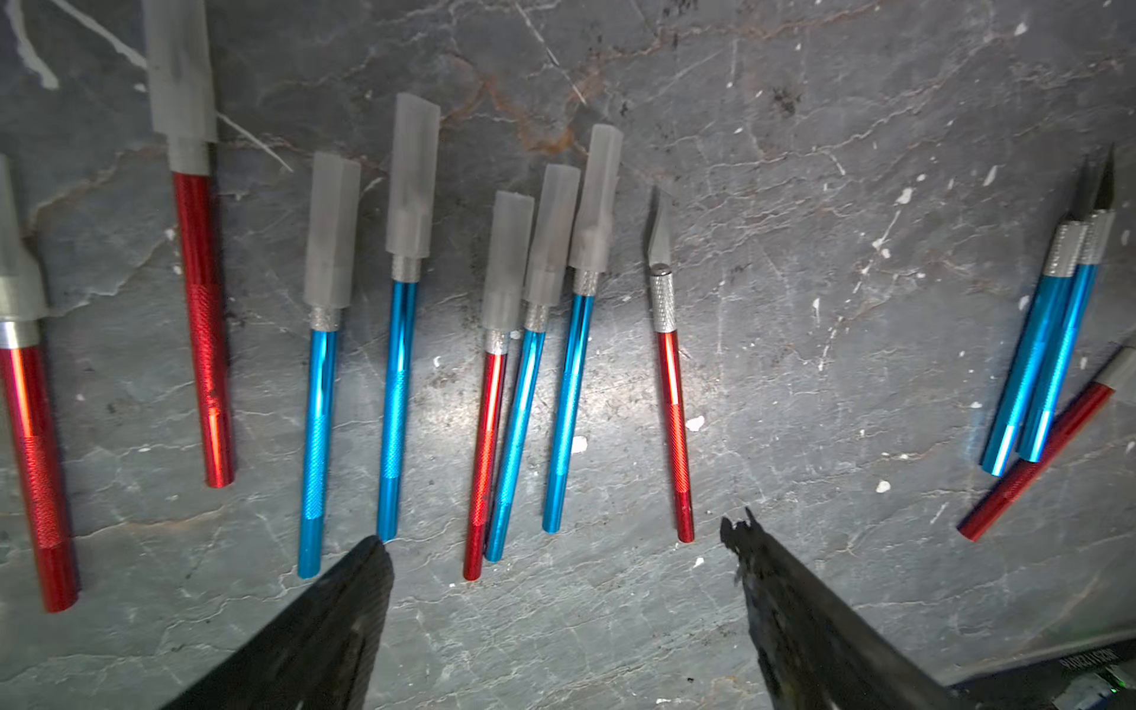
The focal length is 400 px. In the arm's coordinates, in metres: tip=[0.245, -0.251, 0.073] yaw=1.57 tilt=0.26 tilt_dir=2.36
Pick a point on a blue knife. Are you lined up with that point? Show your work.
Blue knife: pixel (568, 399)
Going straight down, the gripper lands at: (538, 432)
Gap right in the picture ≈ 0.010 m
Gap up in the picture ≈ 0.014 m
Picture right, in the arm's axes = (cos(yaw), sin(yaw)) = (cos(1.57), sin(1.57)) = (0.001, 1.000)
Picture up, in the arm's axes = (-sin(yaw), cos(yaw)) = (-1.000, 0.001)
Move = gap right × picture right + gap up × picture up = 0.010 × (0.001, 1.000) + 0.014 × (-1.000, 0.001) = (-0.014, 0.010) m
Target = tip + move = (0.245, -0.251) + (-0.014, 0.010) = (0.231, -0.241) m
Distance to move = √((-0.014)² + 0.010²) = 0.017 m
Lined up (within 0.02 m)? 0.017 < 0.02, so yes
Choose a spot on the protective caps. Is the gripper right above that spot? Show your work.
Protective caps: pixel (412, 178)
Going straight down, the gripper lands at: (538, 432)
Gap right in the picture ≈ -0.035 m
Gap up in the picture ≈ 0.085 m
Picture right, in the arm's axes = (cos(yaw), sin(yaw)) = (cos(1.57), sin(1.57)) = (0.001, 1.000)
Picture up, in the arm's axes = (-sin(yaw), cos(yaw)) = (-1.000, 0.001)
Move = gap right × picture right + gap up × picture up = -0.035 × (0.001, 1.000) + 0.085 × (-1.000, 0.001) = (-0.085, -0.035) m
Target = tip + move = (0.245, -0.251) + (-0.085, -0.035) = (0.160, -0.286) m
Distance to move = √((-0.085)² + (-0.035)²) = 0.092 m
Lined up (within 0.02 m)? 0.092 ≥ 0.02, so no
